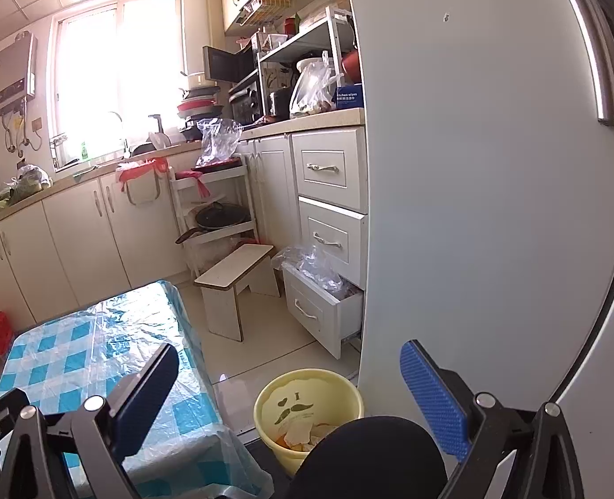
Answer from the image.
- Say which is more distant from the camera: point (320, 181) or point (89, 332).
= point (320, 181)
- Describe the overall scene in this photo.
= This is a kitchen with pale cabinets along the walls, a bright window and a cluttered countertop. A table with a blue and white checked cover stands on the left, and a large grey appliance surface fills the right side. A small bench, a shelf rack and a waste bin are in the middle, with gripper fingers visible in the foreground.
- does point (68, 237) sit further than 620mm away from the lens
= Yep
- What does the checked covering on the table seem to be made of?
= Thin, shiny plastic.
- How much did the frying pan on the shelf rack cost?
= Can't tell from the photo.
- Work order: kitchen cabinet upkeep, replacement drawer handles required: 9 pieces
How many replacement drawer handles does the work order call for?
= The work order calls for 9 pieces.
